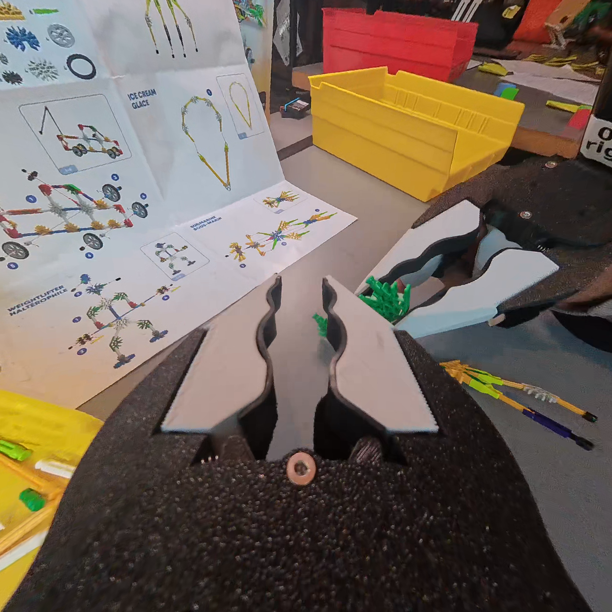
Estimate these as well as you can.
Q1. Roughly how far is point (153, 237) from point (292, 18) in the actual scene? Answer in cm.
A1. Close to 224.5 cm.

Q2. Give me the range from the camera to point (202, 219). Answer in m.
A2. Estimated at 0.337 m.

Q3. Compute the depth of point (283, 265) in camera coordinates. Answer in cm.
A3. Looks like 29.5 cm.

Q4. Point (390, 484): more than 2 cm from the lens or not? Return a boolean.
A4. true

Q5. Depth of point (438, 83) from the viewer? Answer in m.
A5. 0.469 m from the camera.

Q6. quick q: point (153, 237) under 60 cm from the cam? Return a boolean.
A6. true

